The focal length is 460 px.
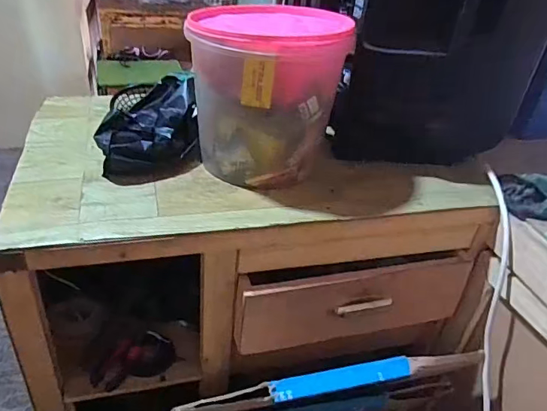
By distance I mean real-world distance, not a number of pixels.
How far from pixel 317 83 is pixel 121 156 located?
0.33 metres

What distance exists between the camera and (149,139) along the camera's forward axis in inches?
29.29

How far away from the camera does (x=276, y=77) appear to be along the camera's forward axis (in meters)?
0.64

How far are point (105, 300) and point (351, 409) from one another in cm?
50.0

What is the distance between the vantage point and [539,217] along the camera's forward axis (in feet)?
2.49

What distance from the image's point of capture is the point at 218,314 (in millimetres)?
751

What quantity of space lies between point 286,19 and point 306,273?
423mm

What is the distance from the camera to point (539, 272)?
2.354 feet

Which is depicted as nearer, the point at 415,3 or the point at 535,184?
the point at 415,3

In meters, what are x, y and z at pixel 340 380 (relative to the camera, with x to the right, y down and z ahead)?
(0.107, 0.279, 0.736)

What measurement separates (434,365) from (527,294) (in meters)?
0.19

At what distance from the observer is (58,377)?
75.0 centimetres

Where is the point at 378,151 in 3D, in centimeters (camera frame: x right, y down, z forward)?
(18.3, -9.4, 81.0)

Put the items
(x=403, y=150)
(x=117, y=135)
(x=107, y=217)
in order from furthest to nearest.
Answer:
(x=403, y=150)
(x=117, y=135)
(x=107, y=217)

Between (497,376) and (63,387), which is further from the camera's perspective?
(497,376)

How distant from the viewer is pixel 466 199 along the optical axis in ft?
2.58

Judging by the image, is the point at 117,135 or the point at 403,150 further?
the point at 403,150

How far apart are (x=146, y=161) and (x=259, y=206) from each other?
19.9 cm

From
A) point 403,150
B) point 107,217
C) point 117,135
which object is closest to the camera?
point 107,217

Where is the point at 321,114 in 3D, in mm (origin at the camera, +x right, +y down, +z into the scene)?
(76, -144, 722)

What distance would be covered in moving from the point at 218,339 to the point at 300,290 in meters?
0.18

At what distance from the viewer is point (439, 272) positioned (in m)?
0.78

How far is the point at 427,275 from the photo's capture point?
776mm
